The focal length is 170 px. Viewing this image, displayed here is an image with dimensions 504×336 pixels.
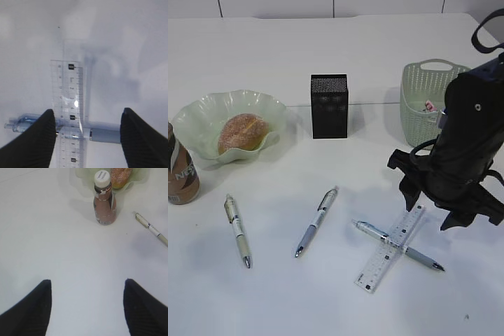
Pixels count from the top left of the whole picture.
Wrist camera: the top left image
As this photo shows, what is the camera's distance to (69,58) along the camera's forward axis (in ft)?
0.55

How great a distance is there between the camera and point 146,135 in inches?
3.24

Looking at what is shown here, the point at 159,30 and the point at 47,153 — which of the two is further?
the point at 159,30

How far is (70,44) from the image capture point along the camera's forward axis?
0.17m

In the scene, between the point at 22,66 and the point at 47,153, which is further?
the point at 22,66

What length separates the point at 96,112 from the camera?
0.17 m

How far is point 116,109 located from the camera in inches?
6.71

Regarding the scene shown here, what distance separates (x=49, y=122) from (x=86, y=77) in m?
0.07

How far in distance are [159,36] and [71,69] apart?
0.08 meters

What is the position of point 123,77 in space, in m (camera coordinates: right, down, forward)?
(0.038, -0.006, 0.162)

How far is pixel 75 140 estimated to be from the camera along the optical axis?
0.18m

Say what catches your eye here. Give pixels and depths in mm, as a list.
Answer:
- ruler (68, 116): 166 mm

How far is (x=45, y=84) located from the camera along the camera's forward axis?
0.587ft

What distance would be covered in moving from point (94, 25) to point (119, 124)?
9.9 cm

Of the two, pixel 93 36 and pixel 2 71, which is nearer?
pixel 93 36

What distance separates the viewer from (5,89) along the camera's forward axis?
18.9cm

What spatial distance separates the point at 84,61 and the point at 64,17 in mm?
44

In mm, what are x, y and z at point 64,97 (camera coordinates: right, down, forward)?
(-18, 12, 159)
